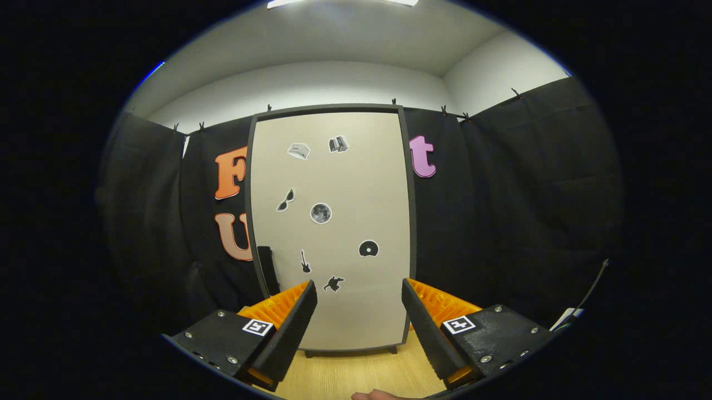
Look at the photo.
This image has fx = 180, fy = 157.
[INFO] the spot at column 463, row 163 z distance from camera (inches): 36
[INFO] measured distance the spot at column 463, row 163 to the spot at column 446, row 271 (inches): 28
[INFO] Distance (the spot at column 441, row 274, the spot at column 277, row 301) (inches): 38
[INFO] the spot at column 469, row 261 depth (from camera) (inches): 35
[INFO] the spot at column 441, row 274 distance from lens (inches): 34
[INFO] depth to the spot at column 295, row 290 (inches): 5
